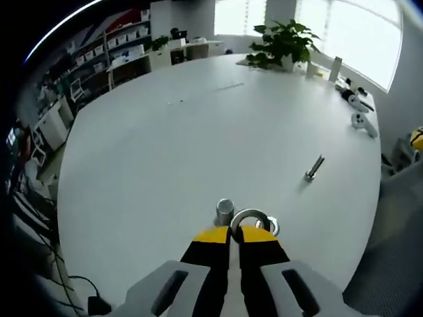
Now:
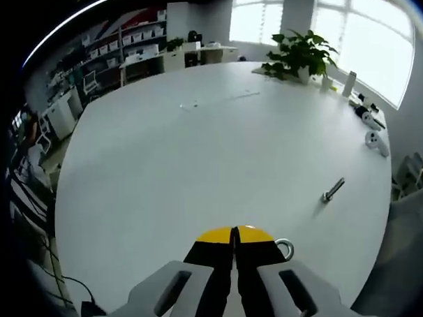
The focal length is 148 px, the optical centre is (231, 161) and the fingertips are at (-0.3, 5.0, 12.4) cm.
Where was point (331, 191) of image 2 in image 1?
[313, 169]
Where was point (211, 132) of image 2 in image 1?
[198, 123]
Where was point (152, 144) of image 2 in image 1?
[144, 140]
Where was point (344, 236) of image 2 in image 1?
[331, 213]
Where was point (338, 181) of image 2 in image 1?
[319, 159]
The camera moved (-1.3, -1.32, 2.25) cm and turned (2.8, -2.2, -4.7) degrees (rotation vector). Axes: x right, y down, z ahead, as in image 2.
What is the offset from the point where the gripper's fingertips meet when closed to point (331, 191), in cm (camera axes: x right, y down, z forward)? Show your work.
Match in image 1: (313, 169)
Lens distortion: too large to triangulate
Estimated depth ≈ 20.2 cm
Right of the camera ≈ 16.6 cm
Down from the camera ≈ 5.1 cm
Offset = (right, down, depth) - fingertips = (16.6, 5.1, 20.2) - (-0.3, 5.0, 12.4) = (16.9, 0.1, 7.8) cm
Would closing now pinch that exact spot? no
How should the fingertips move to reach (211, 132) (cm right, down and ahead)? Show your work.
Match in image 1: (198, 123)
Lens distortion: small
Corrected for the turn = (198, 123) rotated by (-2.8, 2.2, 4.7) degrees = (207, 129)
Parallax in x = 207 - 211 = -4 px, too small to triangulate
Estimated depth ≈ 32.7 cm
Right of the camera ≈ -4.6 cm
Down from the camera ≈ -6.5 cm
Offset = (right, down, depth) - fingertips = (-4.6, -6.5, 32.7) - (-0.3, 5.0, 12.4) = (-4.3, -11.5, 20.3) cm
Would closing now pinch that exact spot? no
